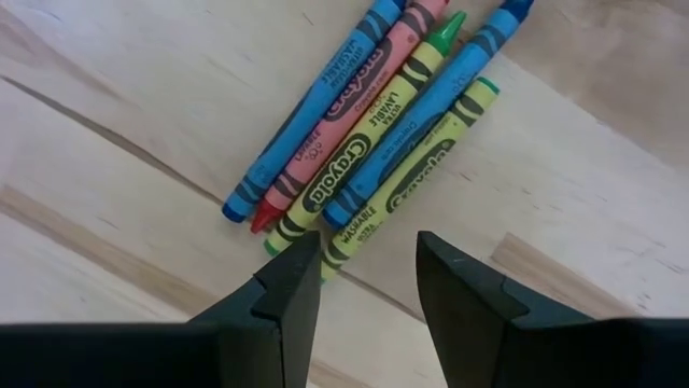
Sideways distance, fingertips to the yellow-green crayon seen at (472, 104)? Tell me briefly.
Around 3 cm to the right.
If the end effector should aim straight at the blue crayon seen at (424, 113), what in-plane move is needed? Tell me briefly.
Roughly 1 cm to the right and 4 cm up.
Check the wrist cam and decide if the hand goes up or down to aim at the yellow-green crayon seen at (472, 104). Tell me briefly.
Up, in its own frame.
